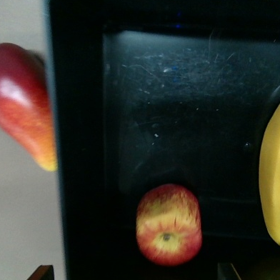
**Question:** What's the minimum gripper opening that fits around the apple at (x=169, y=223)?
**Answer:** 6.1 centimetres.

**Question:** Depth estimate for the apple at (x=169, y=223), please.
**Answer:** 25.1 centimetres.

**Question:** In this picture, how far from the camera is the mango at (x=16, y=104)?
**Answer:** 23.0 centimetres.

